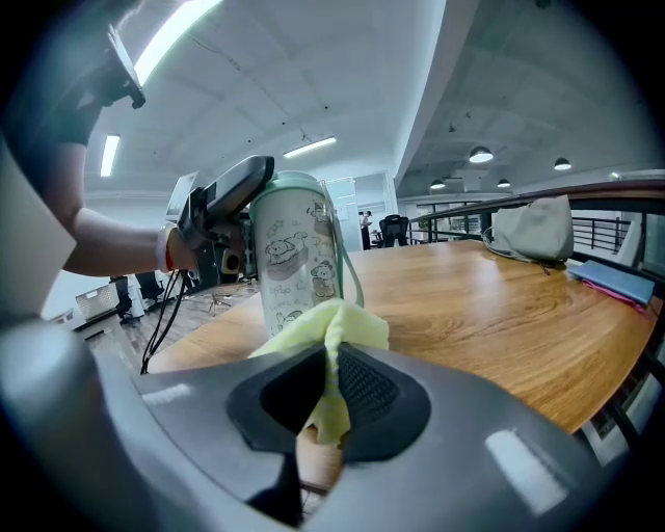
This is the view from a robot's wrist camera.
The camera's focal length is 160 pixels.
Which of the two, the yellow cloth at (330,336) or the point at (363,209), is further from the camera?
The point at (363,209).
